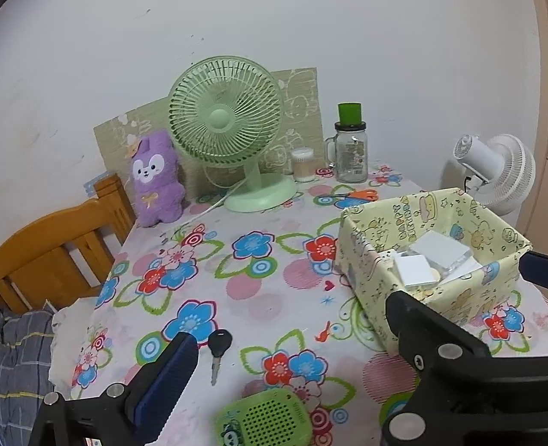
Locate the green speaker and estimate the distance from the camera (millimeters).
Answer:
[265, 430], 184 millimeters

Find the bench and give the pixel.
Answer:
[51,242]

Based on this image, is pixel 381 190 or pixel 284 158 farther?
pixel 284 158

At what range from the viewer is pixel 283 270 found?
38.3 centimetres

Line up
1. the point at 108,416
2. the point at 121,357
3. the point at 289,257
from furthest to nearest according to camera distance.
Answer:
1. the point at 289,257
2. the point at 121,357
3. the point at 108,416

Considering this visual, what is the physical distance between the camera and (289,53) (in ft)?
1.852

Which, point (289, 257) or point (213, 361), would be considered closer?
point (213, 361)

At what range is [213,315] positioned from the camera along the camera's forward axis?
33.0cm

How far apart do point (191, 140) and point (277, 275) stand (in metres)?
0.286

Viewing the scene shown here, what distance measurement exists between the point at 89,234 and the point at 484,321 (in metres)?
0.913

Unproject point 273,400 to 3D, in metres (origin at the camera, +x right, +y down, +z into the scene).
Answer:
(-0.005, 0.166, 0.211)

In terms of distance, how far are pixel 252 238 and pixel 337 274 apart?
0.577 ft

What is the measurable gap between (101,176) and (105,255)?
0.240 metres

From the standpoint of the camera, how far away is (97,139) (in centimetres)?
56.9

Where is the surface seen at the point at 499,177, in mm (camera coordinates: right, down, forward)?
(666, -169, 577)

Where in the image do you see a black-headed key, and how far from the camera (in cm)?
[218,348], 28.1 cm

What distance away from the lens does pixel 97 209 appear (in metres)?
0.617

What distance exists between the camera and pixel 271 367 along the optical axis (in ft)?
0.822

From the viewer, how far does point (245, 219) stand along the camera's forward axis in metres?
0.538

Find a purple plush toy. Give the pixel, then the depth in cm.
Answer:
[157, 178], 56.4 cm

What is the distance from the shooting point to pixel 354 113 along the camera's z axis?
1.721 feet

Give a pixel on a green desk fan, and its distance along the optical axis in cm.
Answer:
(227, 122), 42.3 cm

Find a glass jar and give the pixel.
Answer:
(350, 148)
